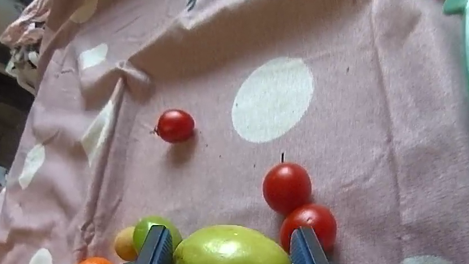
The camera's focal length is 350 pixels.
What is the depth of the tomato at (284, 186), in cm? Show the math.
Physical span ~ 2.8 cm
Edges: (264, 198), (308, 174)
Span in pixels = sqrt((308 - 264)**2 + (198 - 174)**2) = 50 px
Distance = focal length * physical span / span in pixels = 350 * 2.8 / 50 = 19.6 cm
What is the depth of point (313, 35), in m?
0.248
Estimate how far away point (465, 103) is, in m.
0.136
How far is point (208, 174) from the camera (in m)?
0.256
